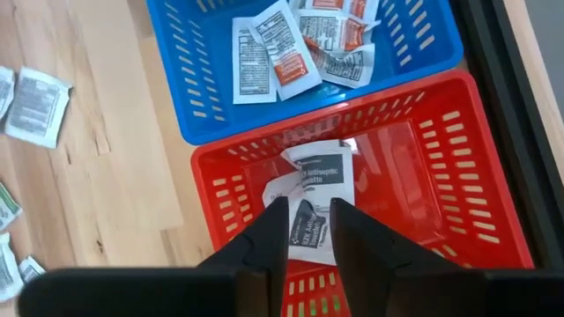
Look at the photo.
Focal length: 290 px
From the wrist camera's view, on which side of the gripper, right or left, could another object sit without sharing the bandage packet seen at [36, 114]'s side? right
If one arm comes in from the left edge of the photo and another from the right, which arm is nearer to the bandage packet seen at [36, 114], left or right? left
